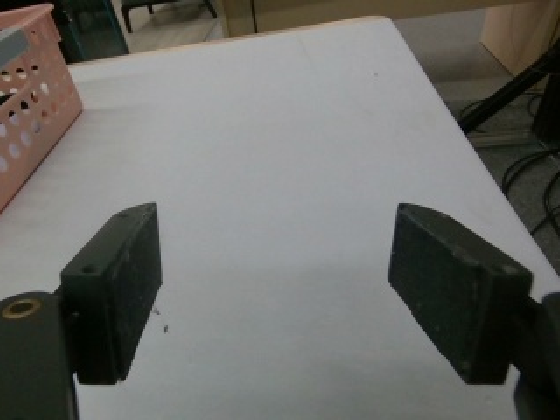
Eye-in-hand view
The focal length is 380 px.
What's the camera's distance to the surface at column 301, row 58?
33.4 centimeters.

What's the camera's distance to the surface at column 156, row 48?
274.9 centimeters.

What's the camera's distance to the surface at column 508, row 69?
172.3 centimeters.

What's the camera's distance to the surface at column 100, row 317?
6.7 centimeters.

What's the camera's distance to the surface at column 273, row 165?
22.1 centimeters.

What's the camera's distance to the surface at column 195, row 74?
34.5 centimeters.

